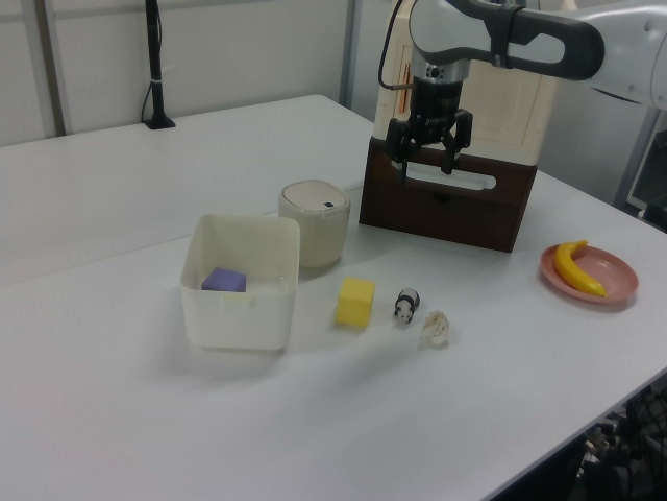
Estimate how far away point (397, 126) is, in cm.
95.5
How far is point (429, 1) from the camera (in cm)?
75.7
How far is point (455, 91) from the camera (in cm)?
93.5
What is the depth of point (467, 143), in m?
1.031
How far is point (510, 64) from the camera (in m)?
0.714
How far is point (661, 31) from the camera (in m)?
0.621
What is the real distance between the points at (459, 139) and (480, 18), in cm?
33.4
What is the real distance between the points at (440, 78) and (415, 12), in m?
0.151
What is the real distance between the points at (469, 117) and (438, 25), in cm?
27.0
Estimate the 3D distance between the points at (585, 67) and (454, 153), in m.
0.386
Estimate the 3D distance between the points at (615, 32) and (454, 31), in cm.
18.0
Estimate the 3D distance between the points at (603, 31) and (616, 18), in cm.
1.9
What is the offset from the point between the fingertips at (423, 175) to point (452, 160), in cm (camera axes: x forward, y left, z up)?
-0.4, -4.7, 2.5
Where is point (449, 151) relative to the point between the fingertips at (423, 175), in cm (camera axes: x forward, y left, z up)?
-0.3, -4.2, 3.9
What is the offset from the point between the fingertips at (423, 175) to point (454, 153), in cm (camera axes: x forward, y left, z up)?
-0.4, -5.0, 3.5
